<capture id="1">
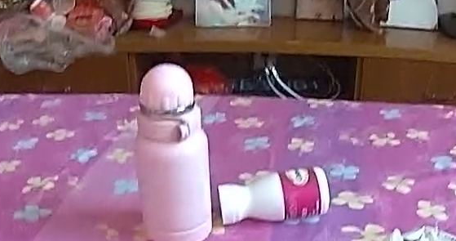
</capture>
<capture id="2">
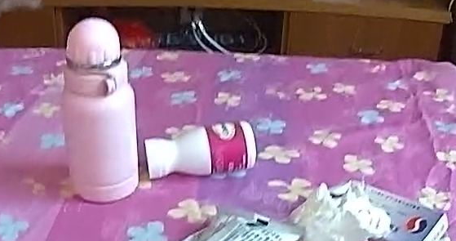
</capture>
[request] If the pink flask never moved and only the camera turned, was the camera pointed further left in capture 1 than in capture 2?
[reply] yes
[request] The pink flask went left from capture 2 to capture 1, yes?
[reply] no
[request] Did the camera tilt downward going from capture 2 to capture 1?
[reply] no
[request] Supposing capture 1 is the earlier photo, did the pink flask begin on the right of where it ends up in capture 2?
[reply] yes
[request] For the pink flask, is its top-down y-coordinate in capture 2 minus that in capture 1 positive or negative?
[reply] negative
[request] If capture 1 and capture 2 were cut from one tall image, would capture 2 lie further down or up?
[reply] down
